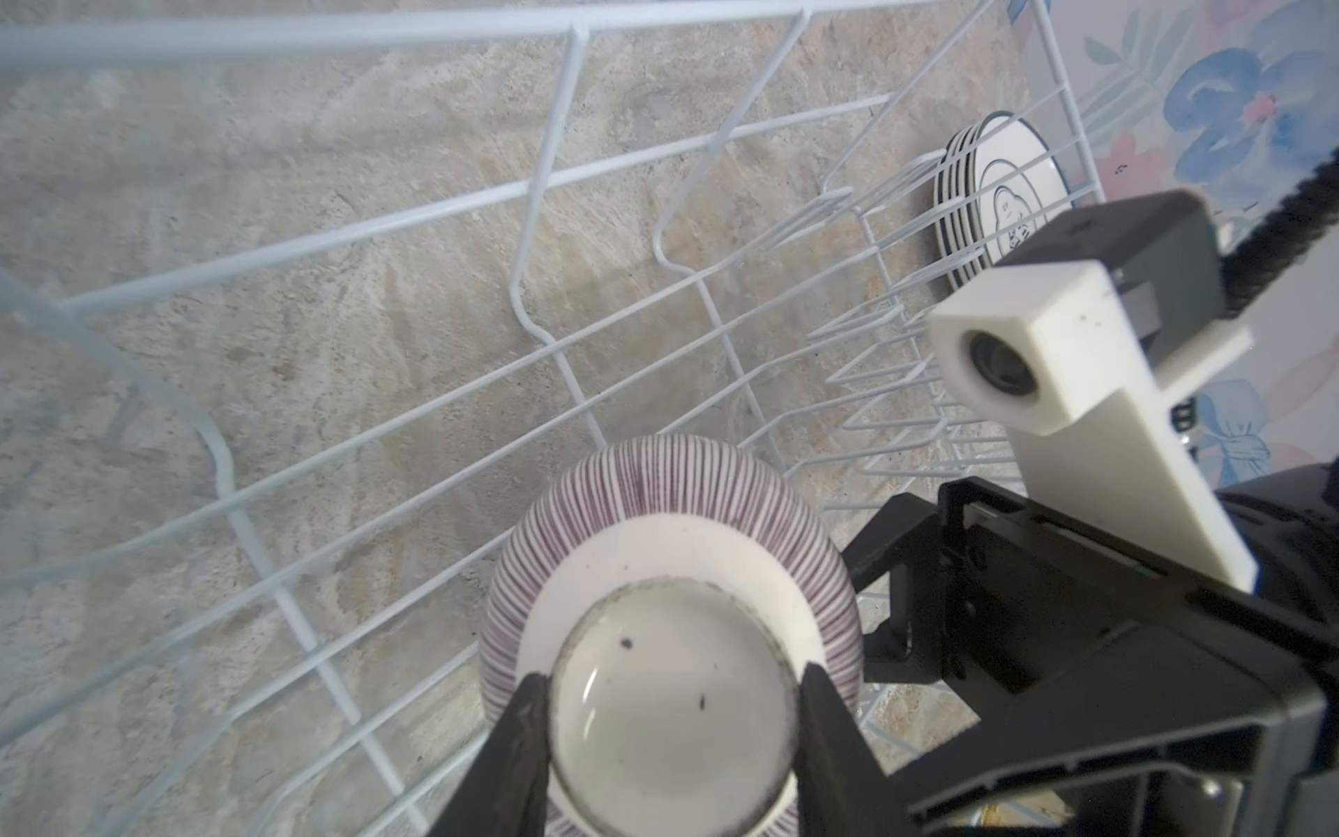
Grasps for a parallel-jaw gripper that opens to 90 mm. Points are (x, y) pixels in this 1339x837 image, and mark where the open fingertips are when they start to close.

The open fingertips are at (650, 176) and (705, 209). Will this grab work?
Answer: Yes

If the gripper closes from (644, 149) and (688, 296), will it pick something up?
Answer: No

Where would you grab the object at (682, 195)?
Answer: [[643, 285], [688, 167]]

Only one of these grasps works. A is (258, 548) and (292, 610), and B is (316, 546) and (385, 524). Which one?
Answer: A

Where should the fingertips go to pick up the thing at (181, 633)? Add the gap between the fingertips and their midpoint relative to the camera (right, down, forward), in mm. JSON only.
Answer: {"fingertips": [[326, 504], [365, 571]], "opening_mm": 25, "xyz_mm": [-108, 35, 162]}

